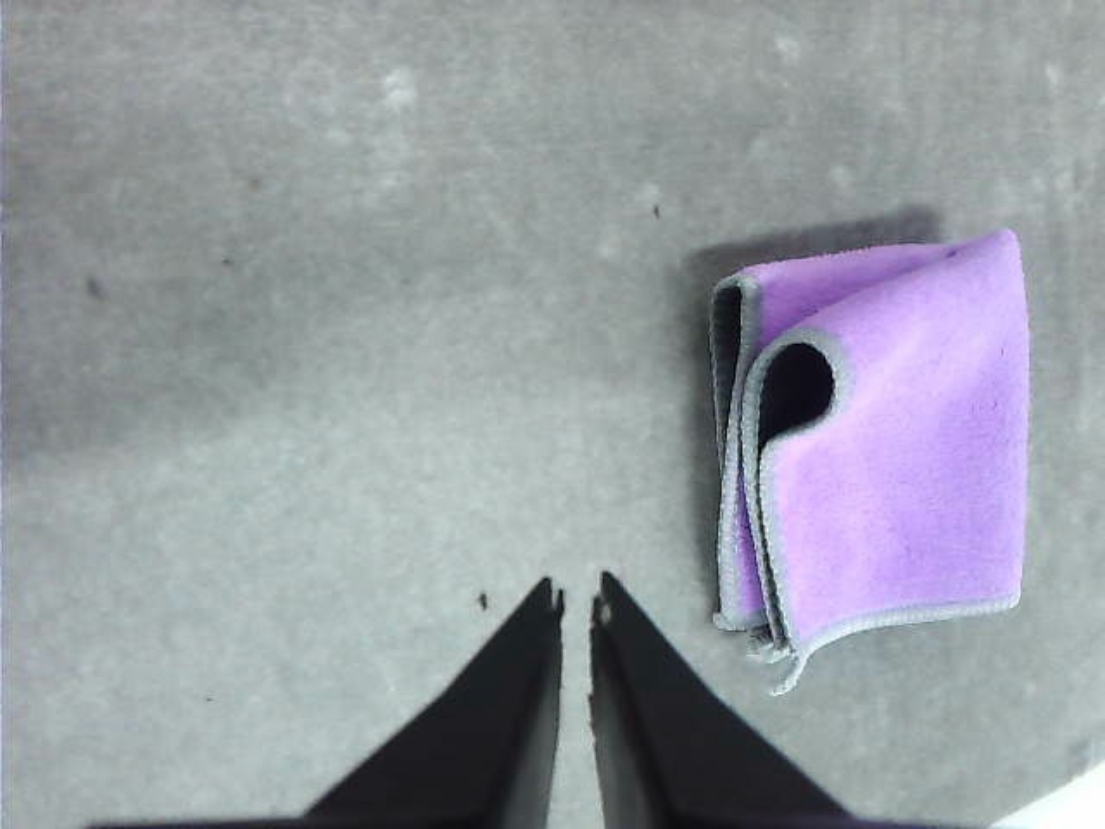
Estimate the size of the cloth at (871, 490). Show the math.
Physical size ≈ 13.0 cm
Edge pixels: (869, 249), (873, 626)
Size in pixels = √((873 − 869)² + (626 − 249)²) = 377 px
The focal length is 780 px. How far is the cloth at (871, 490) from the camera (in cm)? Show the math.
Distance = focal length × physical size ÷ size in pixels = 780 × 13.0 ÷ 377 = 26.9 cm
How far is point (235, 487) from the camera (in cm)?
19.5
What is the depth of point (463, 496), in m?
0.220
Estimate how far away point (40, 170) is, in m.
0.172
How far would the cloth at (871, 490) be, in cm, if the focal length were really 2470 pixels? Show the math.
Distance = focal length × physical size ÷ size in pixels = 2470 × 13.0 ÷ 377 = 85.2 cm
